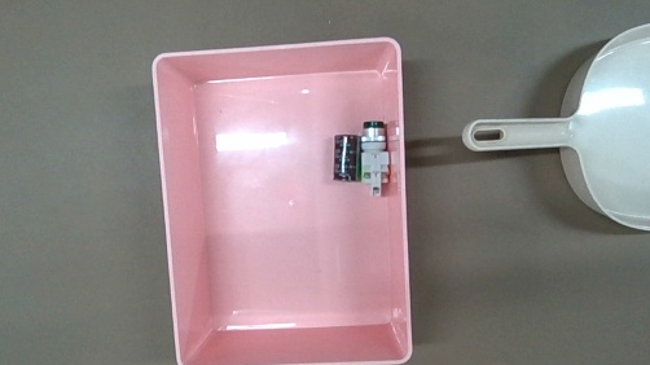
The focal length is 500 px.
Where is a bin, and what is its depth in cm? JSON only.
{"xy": [284, 241], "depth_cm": 59.8}
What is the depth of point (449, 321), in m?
0.603
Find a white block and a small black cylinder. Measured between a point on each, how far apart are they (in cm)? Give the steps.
White block: at (374, 158), depth ≈ 54.6 cm
Small black cylinder: at (347, 158), depth ≈ 56.4 cm
Gap across the image ≈ 2.9 cm
Depth gap = 56.4 - 54.6 = 1.8 cm
Total distance = √(gap across the image² + depth gap²) = √(2.9² + 1.8²) = 3.4 cm
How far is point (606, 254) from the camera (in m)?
0.593
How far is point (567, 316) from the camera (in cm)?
60.0
